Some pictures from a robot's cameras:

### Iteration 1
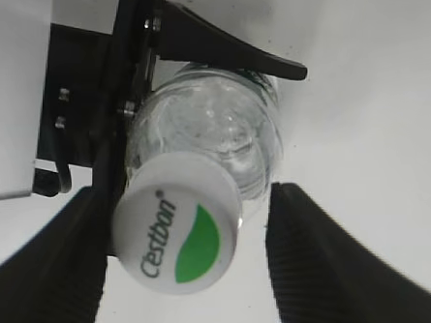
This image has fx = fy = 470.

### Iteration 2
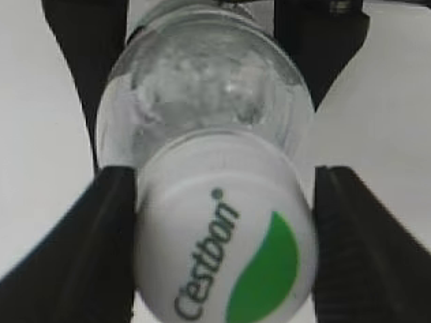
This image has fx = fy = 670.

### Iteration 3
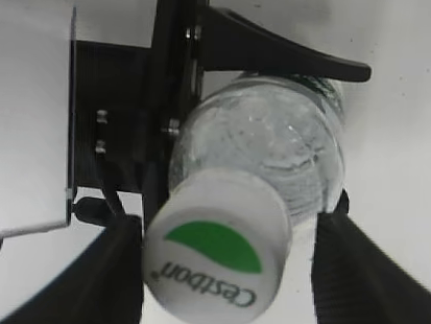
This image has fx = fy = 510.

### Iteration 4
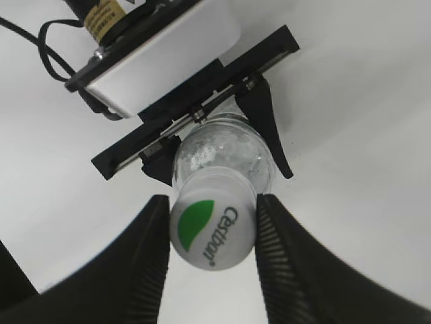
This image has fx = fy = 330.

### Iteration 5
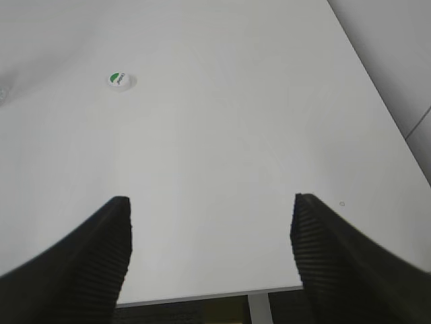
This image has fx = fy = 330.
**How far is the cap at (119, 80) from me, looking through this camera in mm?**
438

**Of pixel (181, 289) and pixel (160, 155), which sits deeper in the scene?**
pixel (160, 155)

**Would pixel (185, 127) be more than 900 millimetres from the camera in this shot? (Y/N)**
N.

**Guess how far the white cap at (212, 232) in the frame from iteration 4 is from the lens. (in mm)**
104

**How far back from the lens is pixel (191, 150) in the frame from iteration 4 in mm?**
163

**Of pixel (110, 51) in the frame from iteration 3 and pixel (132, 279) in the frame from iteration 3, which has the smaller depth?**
pixel (132, 279) in the frame from iteration 3

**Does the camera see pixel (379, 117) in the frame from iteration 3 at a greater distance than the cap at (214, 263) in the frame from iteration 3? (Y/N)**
Y.

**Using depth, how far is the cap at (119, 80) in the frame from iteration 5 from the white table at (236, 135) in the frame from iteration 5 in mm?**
174

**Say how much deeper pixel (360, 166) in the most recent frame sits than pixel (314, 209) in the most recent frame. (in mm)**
269

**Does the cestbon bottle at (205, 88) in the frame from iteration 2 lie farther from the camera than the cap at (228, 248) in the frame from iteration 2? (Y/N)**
Y.

